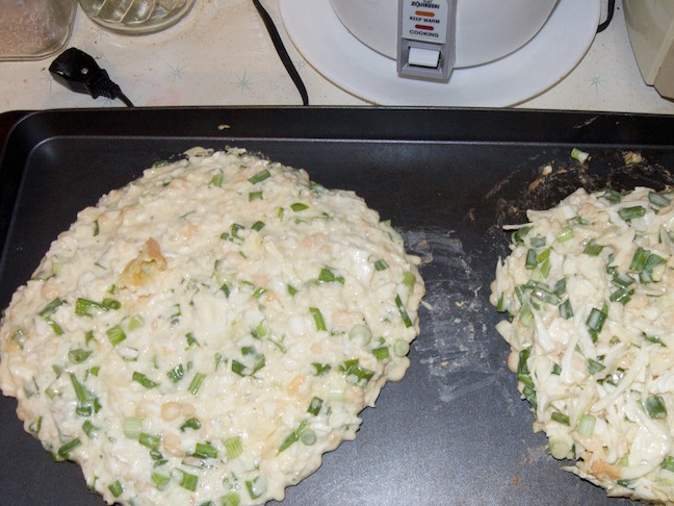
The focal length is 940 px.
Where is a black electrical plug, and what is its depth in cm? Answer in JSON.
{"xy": [85, 76], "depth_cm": 59.7}
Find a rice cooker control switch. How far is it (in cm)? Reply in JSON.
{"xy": [426, 27], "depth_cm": 52.6}
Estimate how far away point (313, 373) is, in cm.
50.1
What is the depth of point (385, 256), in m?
0.528
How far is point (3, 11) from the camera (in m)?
0.603
